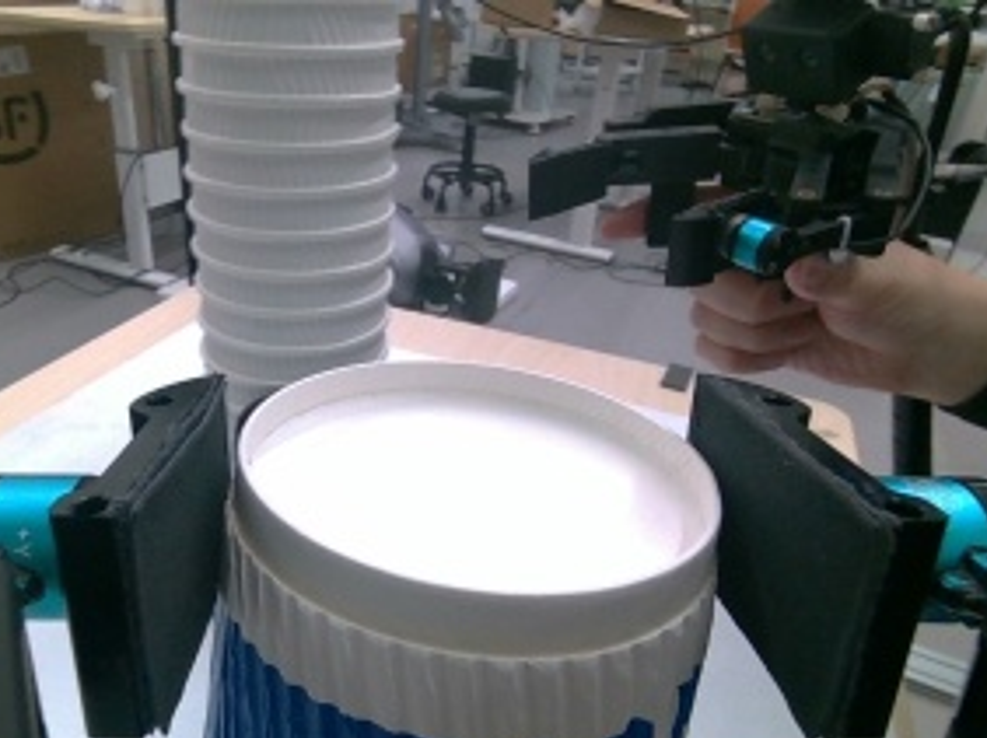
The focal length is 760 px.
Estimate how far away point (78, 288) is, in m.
2.241
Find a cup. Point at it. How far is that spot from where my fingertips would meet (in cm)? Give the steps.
Where the fingertips would meet: pixel (456, 469), depth ≈ 11.4 cm
Cup: pixel (467, 603), depth ≈ 7.1 cm
Forward = object depth - fingertip depth = 7.1 - 11.4 = -4.3 cm
Right of the fingertips ≈ -0.3 cm
Down from the fingertips ≈ 1.0 cm
Total distance = √(forward² + right² + down²) = √((-4.3)² + (-0.3)² + 1.0²) = 4.4 cm
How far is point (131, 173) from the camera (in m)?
2.108
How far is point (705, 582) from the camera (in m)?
0.083
